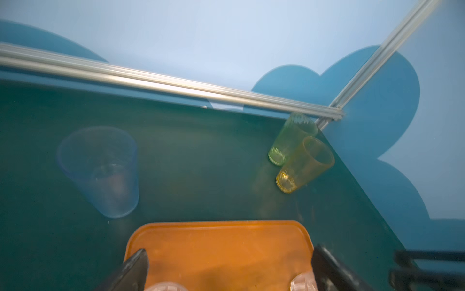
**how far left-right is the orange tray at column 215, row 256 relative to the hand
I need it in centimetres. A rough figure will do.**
From here, 2cm to the left.

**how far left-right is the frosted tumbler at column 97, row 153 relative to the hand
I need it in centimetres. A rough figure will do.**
From here, 19cm to the left.

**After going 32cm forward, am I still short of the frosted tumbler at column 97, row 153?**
No.

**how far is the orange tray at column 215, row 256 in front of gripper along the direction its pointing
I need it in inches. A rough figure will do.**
Approximately 5in.

